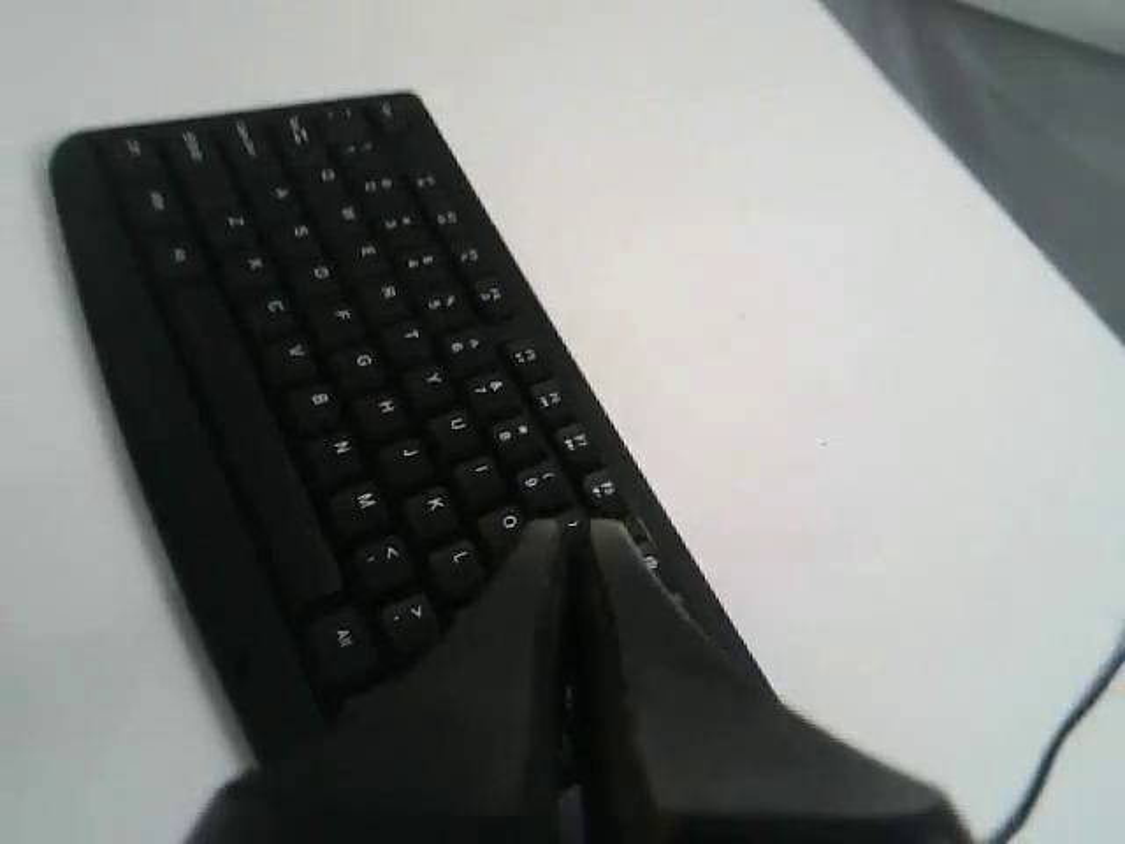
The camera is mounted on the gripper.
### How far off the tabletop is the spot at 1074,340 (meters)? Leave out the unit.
0.000

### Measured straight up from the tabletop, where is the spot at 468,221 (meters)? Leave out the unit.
0.019

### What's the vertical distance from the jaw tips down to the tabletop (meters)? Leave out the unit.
0.157

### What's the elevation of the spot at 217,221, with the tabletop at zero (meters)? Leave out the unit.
0.019

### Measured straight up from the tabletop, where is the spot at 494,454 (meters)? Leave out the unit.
0.021

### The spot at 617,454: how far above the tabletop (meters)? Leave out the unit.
0.021

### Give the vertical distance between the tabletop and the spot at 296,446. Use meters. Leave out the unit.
0.018

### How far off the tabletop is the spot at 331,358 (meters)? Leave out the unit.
0.020

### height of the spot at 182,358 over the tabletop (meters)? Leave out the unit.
0.015

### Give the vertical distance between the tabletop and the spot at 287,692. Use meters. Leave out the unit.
0.017

